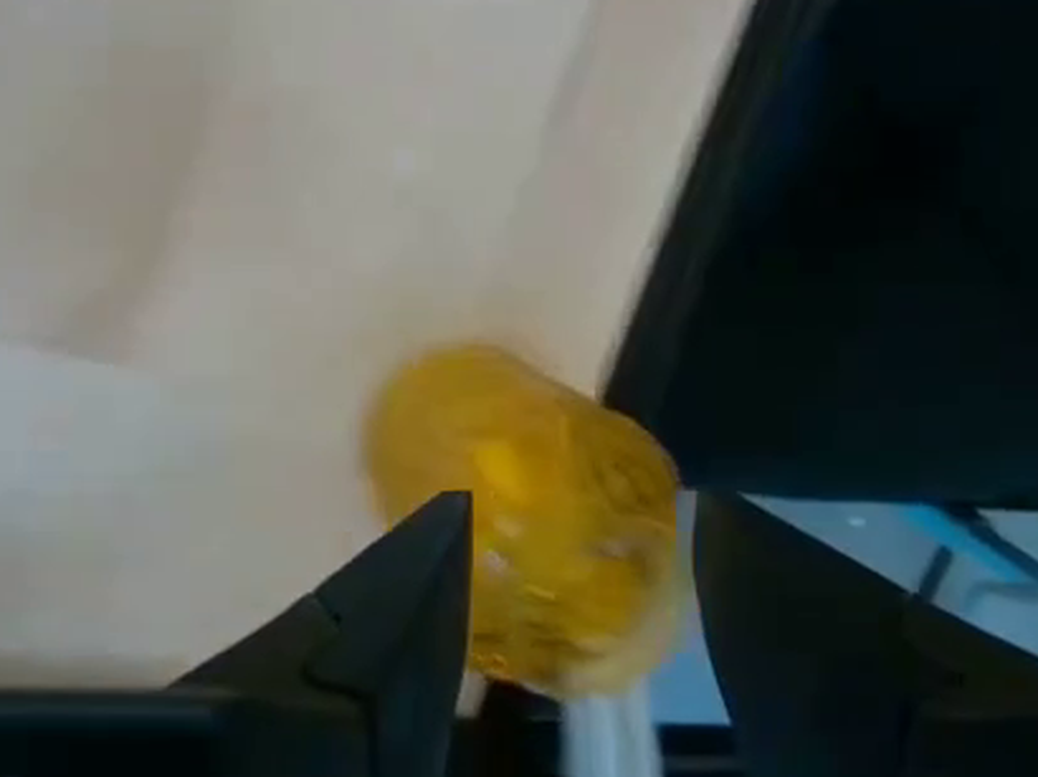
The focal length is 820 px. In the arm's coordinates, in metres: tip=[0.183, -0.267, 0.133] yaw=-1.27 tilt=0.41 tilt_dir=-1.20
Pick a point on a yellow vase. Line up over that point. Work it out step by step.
Yellow vase: at (462, 472)
Spot straight below the gripper: (352, 305)
Gap right in the picture: about 0.015 m
Gap up in the picture: about -0.034 m
Picture right, in the arm's axes = (cos(yaw), sin(yaw)) = (cos(-1.27), sin(-1.27)) = (0.296, -0.955)
Picture up, in the arm's axes = (-sin(yaw), cos(yaw)) = (0.955, 0.296)
Move = gap right * picture right + gap up * picture up = 0.015 * (0.296, -0.955) + (-0.034) * (0.955, 0.296) = (-0.028, -0.024) m
Target = tip + move = (0.183, -0.267) + (-0.028, -0.024) = (0.155, -0.291) m
Length of the move = sqrt((-0.028)^2 + (-0.024)^2) = 0.037 m
Lined up before the move (within 0.02 m)? 0.037 >= 0.02, so no
